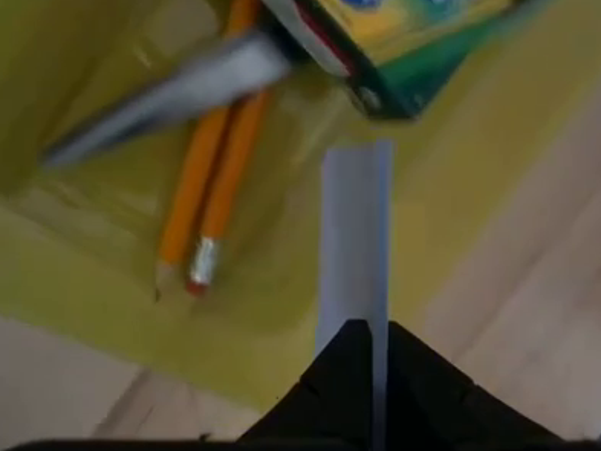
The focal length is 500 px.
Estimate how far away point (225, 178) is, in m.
0.150
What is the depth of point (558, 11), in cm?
19.2
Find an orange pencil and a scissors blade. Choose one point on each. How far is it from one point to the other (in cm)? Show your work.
Orange pencil: at (246, 113), depth ~ 14.7 cm
Scissors blade: at (251, 61), depth ~ 13.8 cm
Offset in the image plane ~ 1.2 cm
Depth offset = 14.7 - 13.8 = 0.9 cm
Distance = sqrt(offset in the image plane**2 + depth offset**2) = sqrt(1.2**2 + 0.9**2) = 1.5 cm
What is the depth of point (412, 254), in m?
0.206
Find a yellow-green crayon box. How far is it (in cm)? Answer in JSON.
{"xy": [390, 35], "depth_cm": 12.3}
